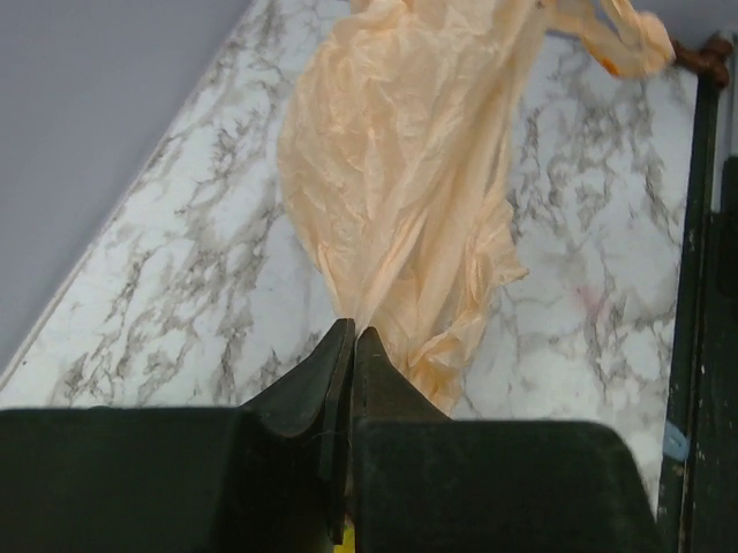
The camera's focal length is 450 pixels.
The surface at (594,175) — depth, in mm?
Approximately 588mm.
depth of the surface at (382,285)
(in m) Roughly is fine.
Approximately 0.14m.
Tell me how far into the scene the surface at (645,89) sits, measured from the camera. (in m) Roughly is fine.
Approximately 0.64m.
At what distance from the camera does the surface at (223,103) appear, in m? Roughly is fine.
Approximately 0.69m.
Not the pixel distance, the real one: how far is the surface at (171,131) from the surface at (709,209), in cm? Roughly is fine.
Approximately 74cm.
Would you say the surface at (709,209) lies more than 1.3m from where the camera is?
No.
